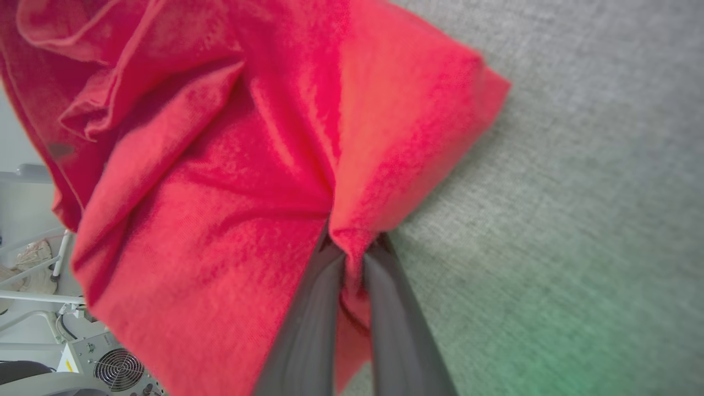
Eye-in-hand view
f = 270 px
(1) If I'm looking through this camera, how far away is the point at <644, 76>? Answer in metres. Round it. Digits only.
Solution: 0.06
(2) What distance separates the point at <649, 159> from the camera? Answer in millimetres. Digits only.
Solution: 57
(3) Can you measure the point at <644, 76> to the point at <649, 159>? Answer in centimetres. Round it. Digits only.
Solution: 2
